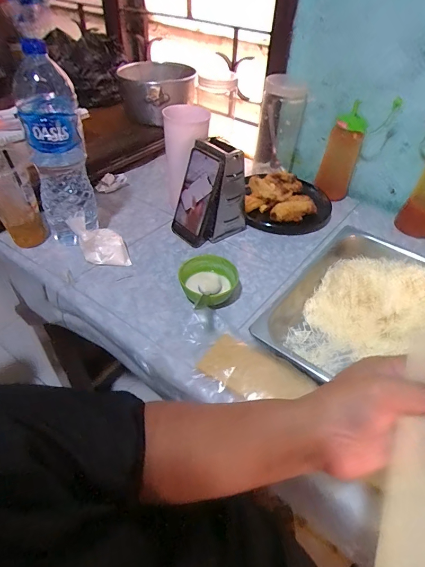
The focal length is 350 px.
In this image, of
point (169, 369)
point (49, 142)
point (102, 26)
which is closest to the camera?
point (169, 369)

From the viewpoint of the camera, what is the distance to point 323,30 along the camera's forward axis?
0.71 meters

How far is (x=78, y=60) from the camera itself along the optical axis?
0.92 meters

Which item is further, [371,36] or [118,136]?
[118,136]

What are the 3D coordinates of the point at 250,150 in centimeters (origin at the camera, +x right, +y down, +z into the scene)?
(10.8, -37.5, 99.7)

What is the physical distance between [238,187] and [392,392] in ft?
1.60

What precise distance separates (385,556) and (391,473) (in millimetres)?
59

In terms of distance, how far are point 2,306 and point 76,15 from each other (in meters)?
1.25

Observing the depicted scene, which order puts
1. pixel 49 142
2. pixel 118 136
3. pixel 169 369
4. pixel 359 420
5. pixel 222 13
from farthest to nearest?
pixel 222 13, pixel 118 136, pixel 49 142, pixel 169 369, pixel 359 420

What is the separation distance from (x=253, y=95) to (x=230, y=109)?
7.0 cm

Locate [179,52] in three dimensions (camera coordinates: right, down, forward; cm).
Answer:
(-9.3, -65.8, 100.5)

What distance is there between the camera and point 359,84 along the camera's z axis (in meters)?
0.72

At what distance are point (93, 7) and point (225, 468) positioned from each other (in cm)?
137.5

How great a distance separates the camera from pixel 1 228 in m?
0.66

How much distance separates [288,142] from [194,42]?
395 millimetres

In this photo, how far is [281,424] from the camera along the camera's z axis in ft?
0.88

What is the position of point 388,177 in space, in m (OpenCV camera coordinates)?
(0.388, -0.235, 0.781)

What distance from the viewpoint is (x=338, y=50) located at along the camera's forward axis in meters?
0.72

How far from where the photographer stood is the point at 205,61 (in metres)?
1.01

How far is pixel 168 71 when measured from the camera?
89.6 centimetres

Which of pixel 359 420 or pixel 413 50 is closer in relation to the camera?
pixel 359 420

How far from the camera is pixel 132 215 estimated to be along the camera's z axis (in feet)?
2.43

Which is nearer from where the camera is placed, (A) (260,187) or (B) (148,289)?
(B) (148,289)
